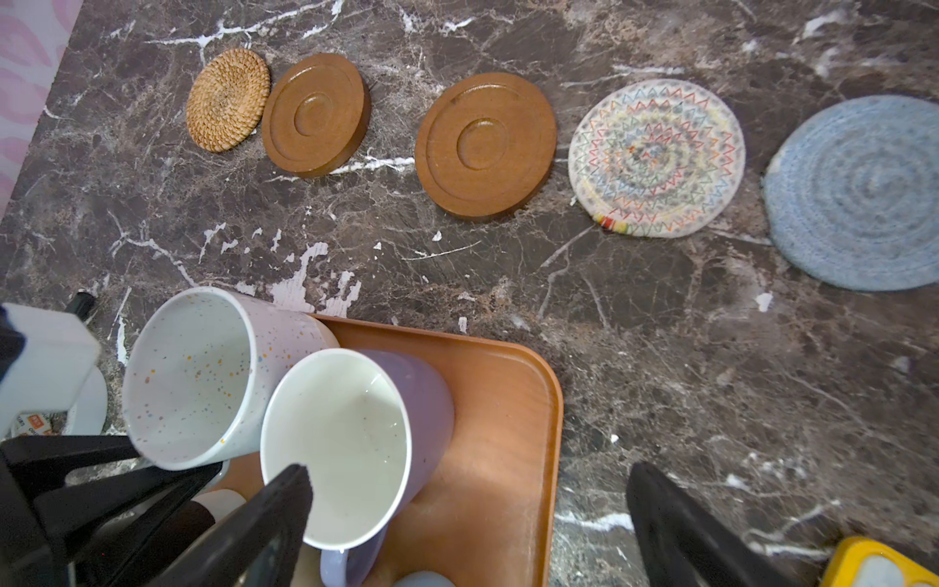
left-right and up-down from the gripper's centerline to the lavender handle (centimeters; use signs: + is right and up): (-6, -10)
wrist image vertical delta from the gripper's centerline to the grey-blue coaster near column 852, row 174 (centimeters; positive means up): 6
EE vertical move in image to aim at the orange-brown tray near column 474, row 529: down
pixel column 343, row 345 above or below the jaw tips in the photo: above
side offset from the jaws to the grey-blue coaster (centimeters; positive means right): 23
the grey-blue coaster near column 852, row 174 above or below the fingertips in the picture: above
